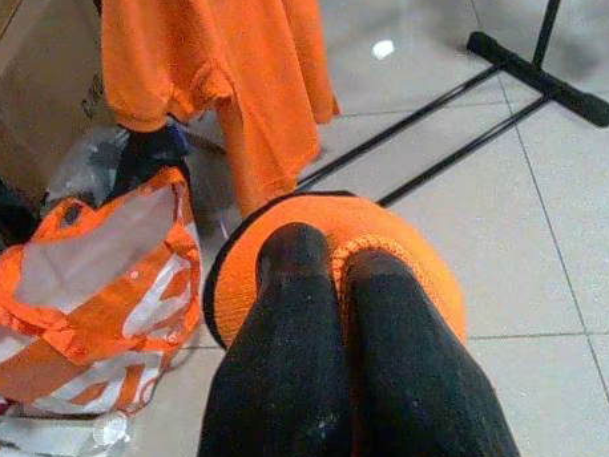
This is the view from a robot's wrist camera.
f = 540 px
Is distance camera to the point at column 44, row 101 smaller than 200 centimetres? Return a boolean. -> True
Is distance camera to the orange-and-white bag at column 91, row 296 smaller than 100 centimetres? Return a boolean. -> True
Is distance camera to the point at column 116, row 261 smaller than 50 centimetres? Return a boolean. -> False
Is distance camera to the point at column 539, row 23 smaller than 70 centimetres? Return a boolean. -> False
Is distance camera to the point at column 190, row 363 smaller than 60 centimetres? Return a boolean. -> False
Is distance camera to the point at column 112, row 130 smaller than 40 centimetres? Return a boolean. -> False
